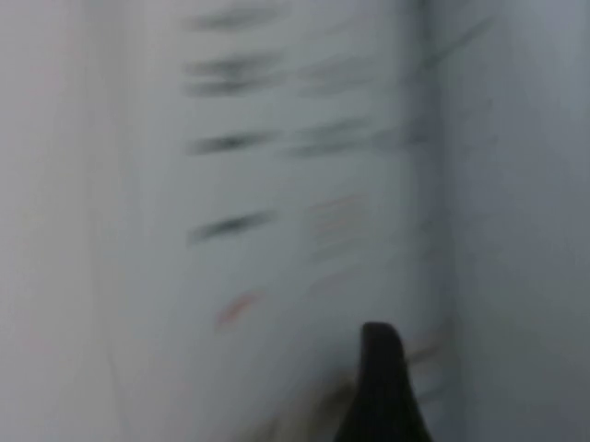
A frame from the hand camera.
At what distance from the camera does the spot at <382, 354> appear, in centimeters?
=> 9.7 cm
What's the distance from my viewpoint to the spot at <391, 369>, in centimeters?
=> 9.2 cm
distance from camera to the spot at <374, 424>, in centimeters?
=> 7.7 cm
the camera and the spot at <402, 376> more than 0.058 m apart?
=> yes
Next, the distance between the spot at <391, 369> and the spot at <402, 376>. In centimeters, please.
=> 0.2 cm
